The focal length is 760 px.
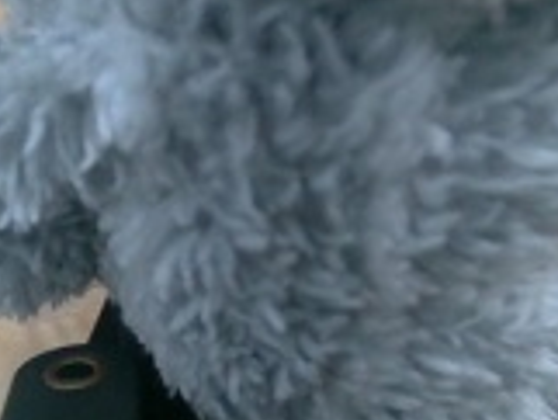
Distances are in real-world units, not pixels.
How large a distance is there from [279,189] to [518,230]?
0.021m

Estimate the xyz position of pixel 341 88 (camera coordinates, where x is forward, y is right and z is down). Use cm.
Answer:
(6.1, 0.5, -1.0)

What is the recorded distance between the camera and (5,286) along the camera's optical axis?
75 millimetres

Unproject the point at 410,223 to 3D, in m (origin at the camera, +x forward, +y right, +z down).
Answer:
(0.063, 0.011, 0.001)

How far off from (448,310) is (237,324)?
0.019m

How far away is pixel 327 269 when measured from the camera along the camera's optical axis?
0.065 meters

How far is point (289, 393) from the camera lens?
69mm

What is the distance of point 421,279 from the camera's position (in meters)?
0.065

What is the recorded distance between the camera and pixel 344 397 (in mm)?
69

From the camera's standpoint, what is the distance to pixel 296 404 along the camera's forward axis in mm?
70

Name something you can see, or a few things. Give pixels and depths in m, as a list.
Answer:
- fluffy grey cloth (351, 137): 0.062 m

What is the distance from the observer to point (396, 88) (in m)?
0.061

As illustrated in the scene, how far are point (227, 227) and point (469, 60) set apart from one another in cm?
2.4

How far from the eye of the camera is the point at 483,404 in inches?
2.74
